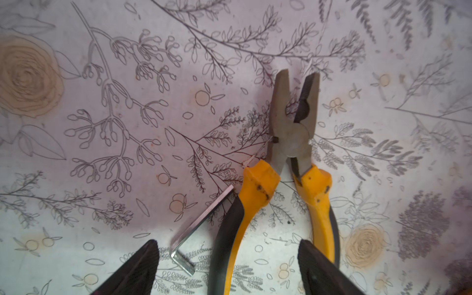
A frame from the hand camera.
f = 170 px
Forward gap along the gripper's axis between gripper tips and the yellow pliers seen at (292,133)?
3.2 cm ahead.
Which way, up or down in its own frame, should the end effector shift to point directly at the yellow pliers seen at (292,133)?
Move the gripper up.
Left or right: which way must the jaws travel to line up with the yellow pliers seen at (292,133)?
Hmm, right.
